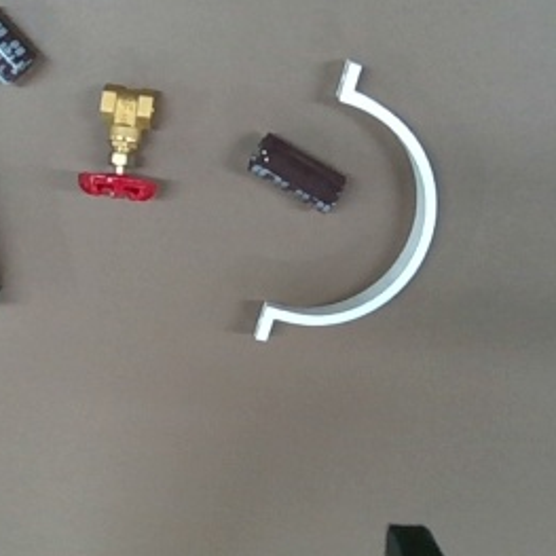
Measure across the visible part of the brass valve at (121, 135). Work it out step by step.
True span: about 5.4 cm
Edge pixels: (114, 171), (130, 90)
Span in the image = sqrt((130 - 114)^2 + (171 - 90)^2) = 83 px
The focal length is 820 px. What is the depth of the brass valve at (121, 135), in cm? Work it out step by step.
Distance from the camera = focal length * true span / span in the image = 820 * 5.4 / 83 = 53.3 cm
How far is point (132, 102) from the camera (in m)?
0.536
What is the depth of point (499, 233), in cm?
57.2
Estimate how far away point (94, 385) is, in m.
0.614
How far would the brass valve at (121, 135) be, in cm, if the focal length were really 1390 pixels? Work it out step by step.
Distance from the camera = focal length * true span / span in the image = 1390 * 5.4 / 83 = 90.4 cm
